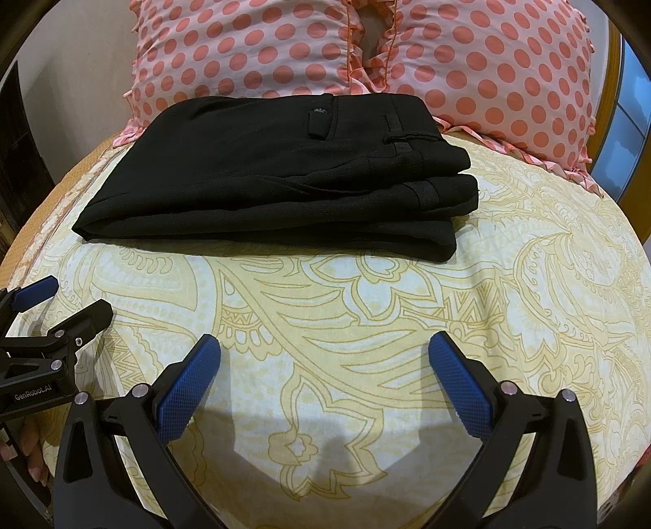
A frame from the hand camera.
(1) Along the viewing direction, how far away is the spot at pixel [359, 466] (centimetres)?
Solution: 7.8 centimetres
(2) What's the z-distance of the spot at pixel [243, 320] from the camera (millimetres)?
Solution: 120 millimetres
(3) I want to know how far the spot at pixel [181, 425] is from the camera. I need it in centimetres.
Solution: 6.3 centimetres
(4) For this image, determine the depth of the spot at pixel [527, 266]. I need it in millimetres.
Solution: 136 millimetres
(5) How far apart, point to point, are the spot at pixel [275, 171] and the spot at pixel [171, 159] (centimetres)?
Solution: 12.4 centimetres
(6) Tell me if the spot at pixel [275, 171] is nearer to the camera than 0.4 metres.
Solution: Yes
